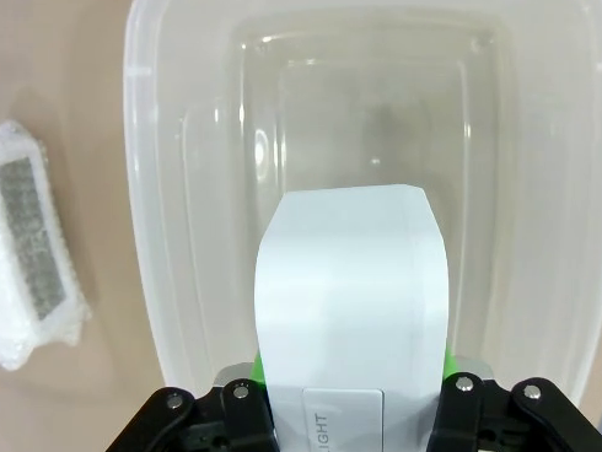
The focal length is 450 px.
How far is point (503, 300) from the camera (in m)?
0.29
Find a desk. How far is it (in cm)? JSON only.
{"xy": [54, 42], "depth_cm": 25.4}
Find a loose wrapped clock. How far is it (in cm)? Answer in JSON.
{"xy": [16, 238], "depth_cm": 23.2}
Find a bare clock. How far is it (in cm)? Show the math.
Location: (348, 288)
Edges: (257, 334), (446, 334)
Size in pixels = 446 − 257 = 189 px
True size ≈ 4.2 cm
Distance = focal length × true size / size in pixels = 450 × 4.2 / 189 = 10.0 cm
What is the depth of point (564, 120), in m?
0.20
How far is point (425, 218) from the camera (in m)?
0.11
